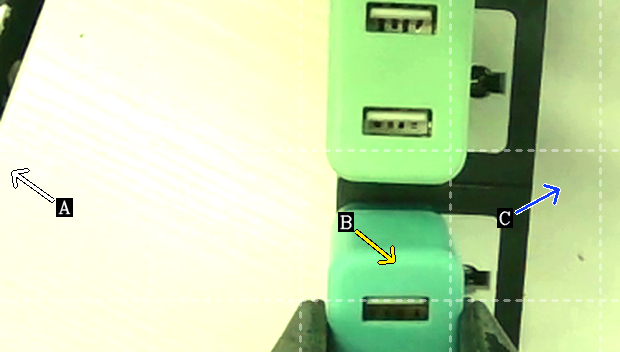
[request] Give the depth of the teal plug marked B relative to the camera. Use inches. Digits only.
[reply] 5.0
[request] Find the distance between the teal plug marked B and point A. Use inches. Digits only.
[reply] 5.5
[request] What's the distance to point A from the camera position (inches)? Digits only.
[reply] 8.8
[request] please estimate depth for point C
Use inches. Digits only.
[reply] 8.0
